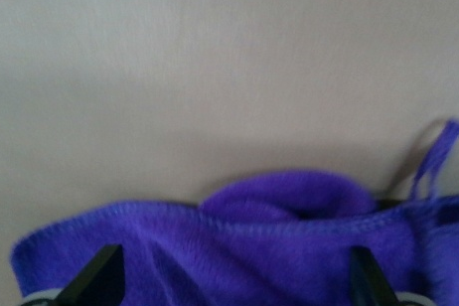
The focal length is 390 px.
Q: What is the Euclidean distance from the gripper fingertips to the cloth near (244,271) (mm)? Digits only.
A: 14
